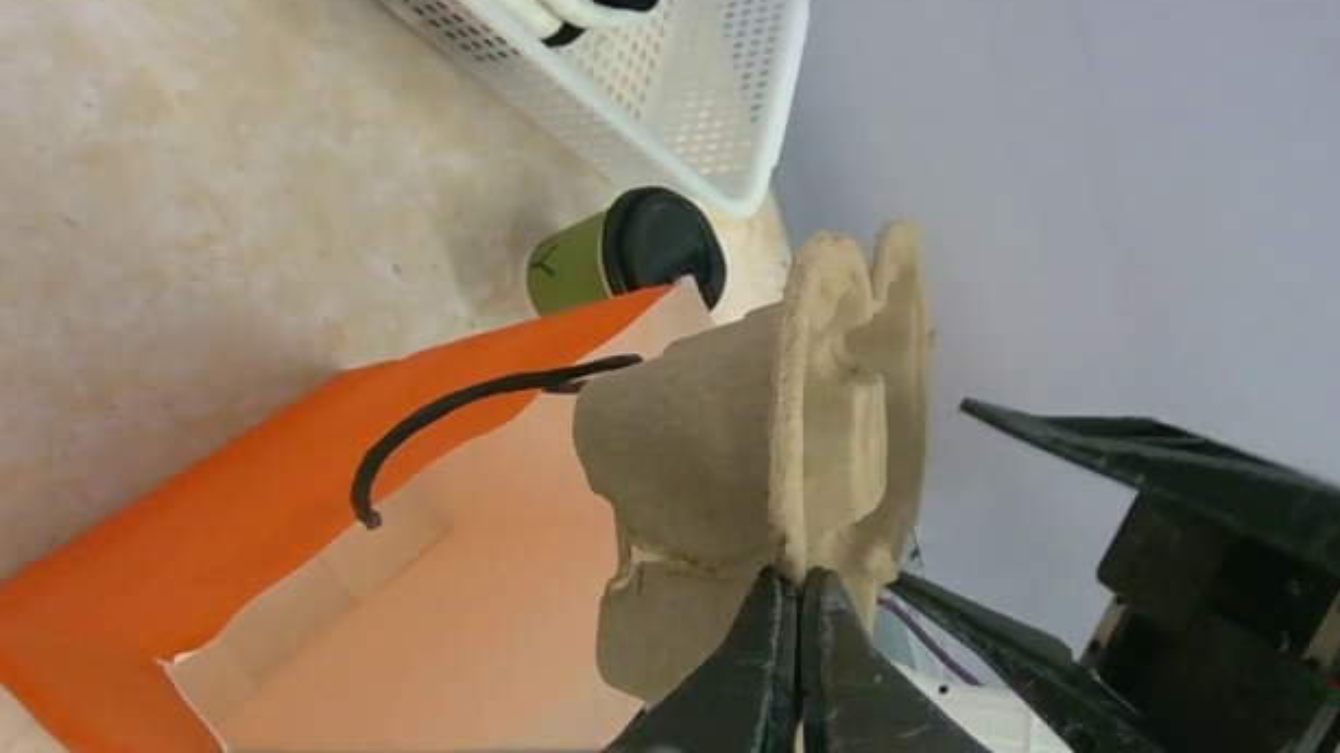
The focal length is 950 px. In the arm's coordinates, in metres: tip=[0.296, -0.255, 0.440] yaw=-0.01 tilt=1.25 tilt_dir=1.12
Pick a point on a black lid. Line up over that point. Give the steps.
Black lid: pixel (660, 243)
Spot straight below the gripper: (36, 597)
Offset right in the picture ≈ 0.247 m
Offset up in the picture ≈ 0.211 m
Picture right, in the arm's axes = (cos(yaw), sin(yaw)) = (cos(-0.01), sin(-0.01)) = (1.000, -0.010)
Picture up, in the arm's axes = (-sin(yaw), cos(yaw)) = (0.010, 1.000)
Move = offset right × picture right + offset up × picture up = 0.247 × (1.000, -0.010) + 0.211 × (0.010, 1.000) = (0.249, 0.209) m
New position = tip + move = (0.296, -0.255) + (0.249, 0.209) = (0.545, -0.046) m
Distance to move = √(0.249² + 0.209²) = 0.325 m
Lined up already (within 0.02 m)? 0.325 ≥ 0.02, so no
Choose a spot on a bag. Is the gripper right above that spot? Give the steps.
Bag: pixel (409, 629)
Spot straight below the gripper: (36, 597)
Offset right in the picture ≈ 0.157 m
Offset up in the picture ≈ -0.014 m
Picture right, in the arm's axes = (cos(yaw), sin(yaw)) = (cos(-0.01), sin(-0.01)) = (1.000, -0.010)
Picture up, in the arm's axes = (-sin(yaw), cos(yaw)) = (0.010, 1.000)
Move = offset right × picture right + offset up × picture up = 0.157 × (1.000, -0.010) + (-0.014) × (0.010, 1.000) = (0.157, -0.016) m
New position = tip + move = (0.296, -0.255) + (0.157, -0.016) = (0.453, -0.271) m
Distance to move = √(0.157² + (-0.016)²) = 0.158 m
Lined up (within 0.02 m)? 0.158 ≥ 0.02, so no
